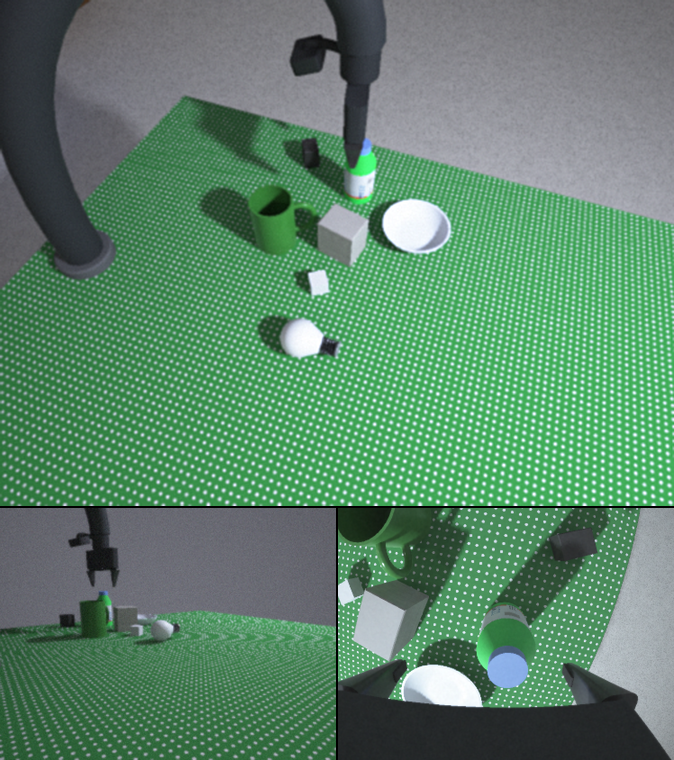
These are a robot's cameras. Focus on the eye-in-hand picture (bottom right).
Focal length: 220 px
Prompt: Work out which of the bottle at (506, 645) and the bowl at (440, 687) is closer to the camera.
Response: the bottle

Prompt: I'm trying to figure out if the mug at (371, 513) or the cube at (350, 590) is closer to the camera. Which?
Response: the mug

Prompt: Tell me the distance from the camera to the block at (389, 618). Answer in millimeters.
Response: about 188 mm

Prompt: Depth check: which is nearer the camera, the spot at (542, 513) or the spot at (371, 612)?
Response: the spot at (371, 612)

